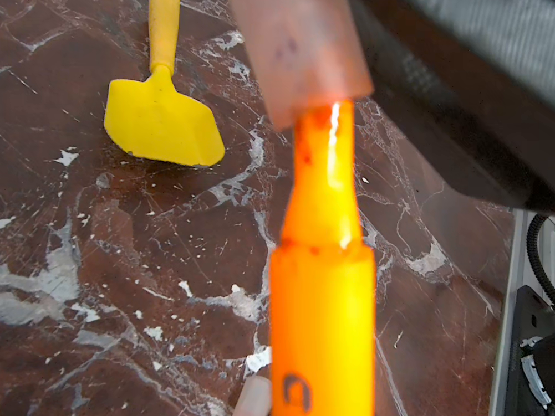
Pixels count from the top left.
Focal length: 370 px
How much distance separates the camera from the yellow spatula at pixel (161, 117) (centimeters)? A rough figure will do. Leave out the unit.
28
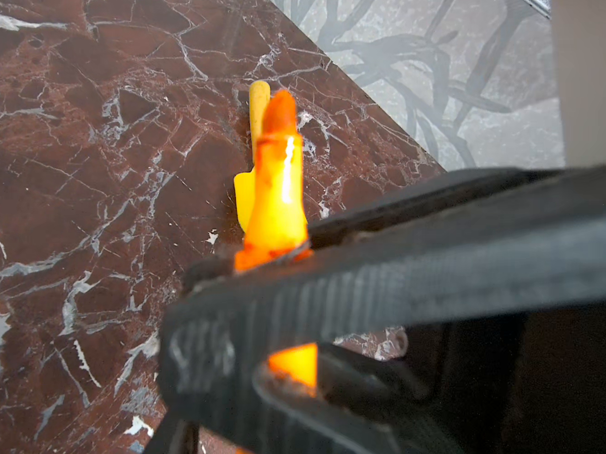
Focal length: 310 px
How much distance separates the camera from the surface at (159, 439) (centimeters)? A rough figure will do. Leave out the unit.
7
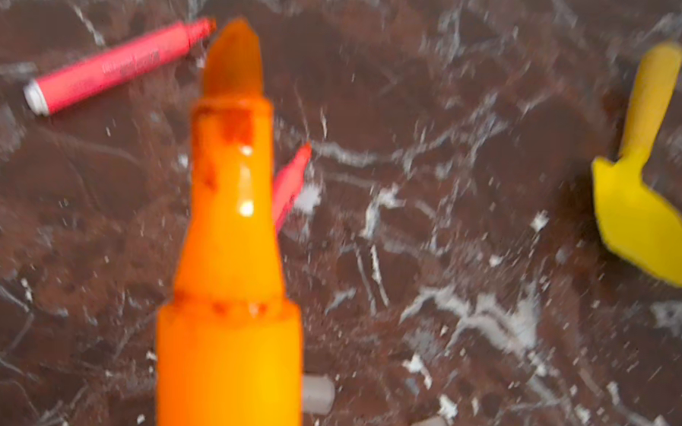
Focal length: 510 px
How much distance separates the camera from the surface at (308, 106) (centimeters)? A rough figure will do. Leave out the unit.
32
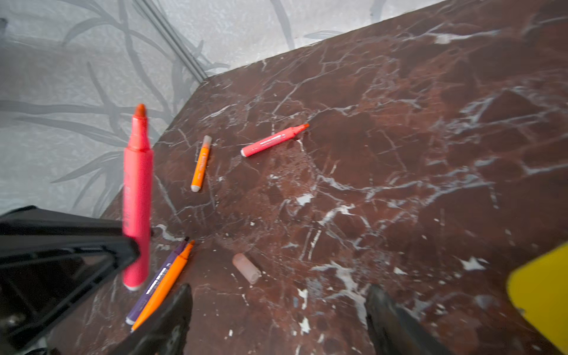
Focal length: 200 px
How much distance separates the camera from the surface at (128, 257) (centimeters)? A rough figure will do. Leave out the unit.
13
